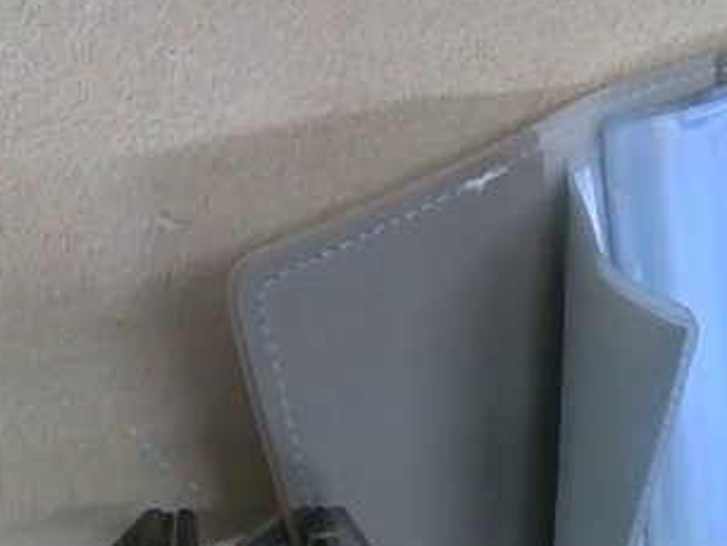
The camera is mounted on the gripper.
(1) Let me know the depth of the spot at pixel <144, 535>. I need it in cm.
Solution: Approx. 12.4 cm.
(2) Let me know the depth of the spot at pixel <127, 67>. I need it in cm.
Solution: Approx. 14.5 cm.
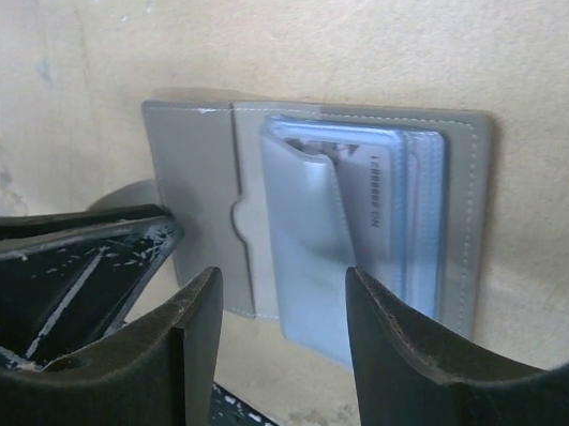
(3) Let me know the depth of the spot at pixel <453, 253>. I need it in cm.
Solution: Approx. 15.8 cm.
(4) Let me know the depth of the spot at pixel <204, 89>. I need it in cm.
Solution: Approx. 20.6 cm.
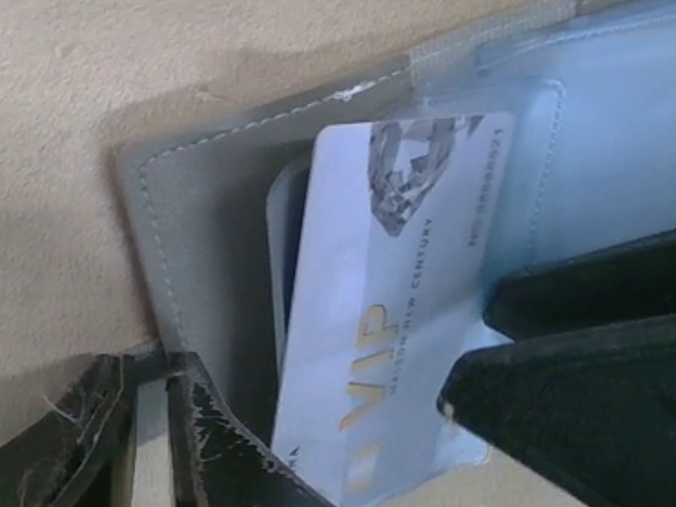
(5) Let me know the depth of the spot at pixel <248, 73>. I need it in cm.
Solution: Approx. 14.1 cm.
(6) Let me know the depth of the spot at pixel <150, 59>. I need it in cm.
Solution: Approx. 13.1 cm.
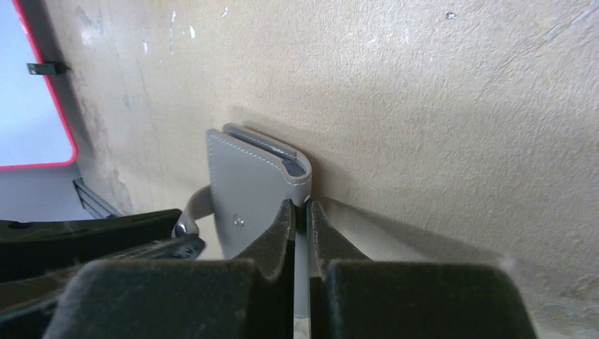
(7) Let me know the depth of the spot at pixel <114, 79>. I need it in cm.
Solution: Approx. 29.7 cm.
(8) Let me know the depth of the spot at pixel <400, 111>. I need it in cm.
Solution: Approx. 11.7 cm.
